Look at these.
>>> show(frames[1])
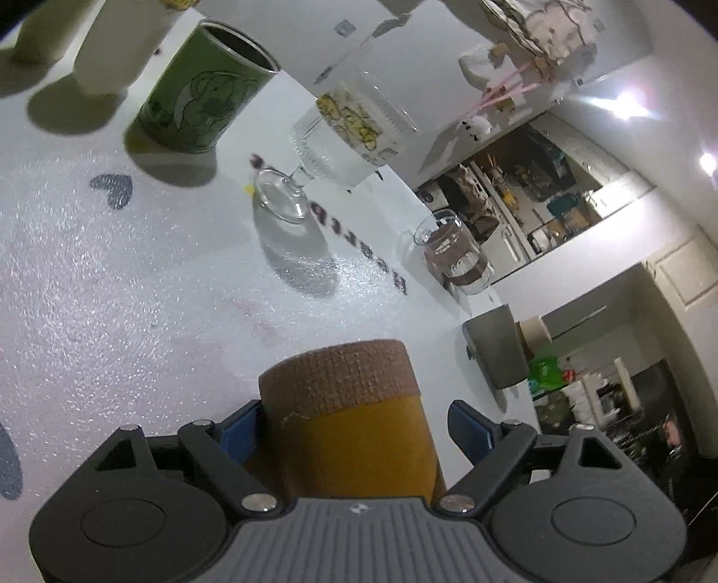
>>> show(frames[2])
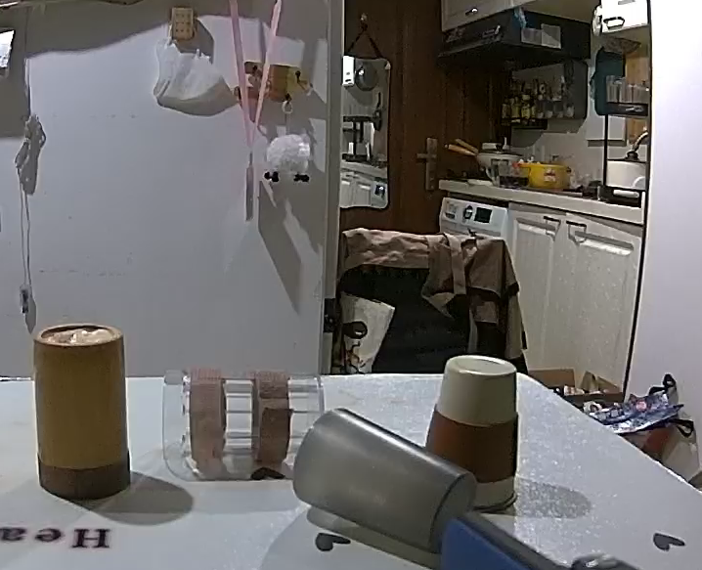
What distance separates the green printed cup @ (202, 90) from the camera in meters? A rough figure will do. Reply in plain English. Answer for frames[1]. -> About 0.15 metres.
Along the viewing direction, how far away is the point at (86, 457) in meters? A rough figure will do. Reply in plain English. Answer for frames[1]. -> Around 0.08 metres.
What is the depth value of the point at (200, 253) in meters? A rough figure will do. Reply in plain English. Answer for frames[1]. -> The camera is 0.17 metres from the point at (200, 253).
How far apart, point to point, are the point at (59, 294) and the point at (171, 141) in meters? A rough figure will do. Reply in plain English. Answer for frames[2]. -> About 0.36 metres.
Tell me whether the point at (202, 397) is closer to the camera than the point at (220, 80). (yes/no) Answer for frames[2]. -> yes
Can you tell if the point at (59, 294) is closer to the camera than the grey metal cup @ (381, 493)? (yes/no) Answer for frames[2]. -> no
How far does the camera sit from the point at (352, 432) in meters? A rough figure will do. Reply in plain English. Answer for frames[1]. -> 0.11 metres from the camera.
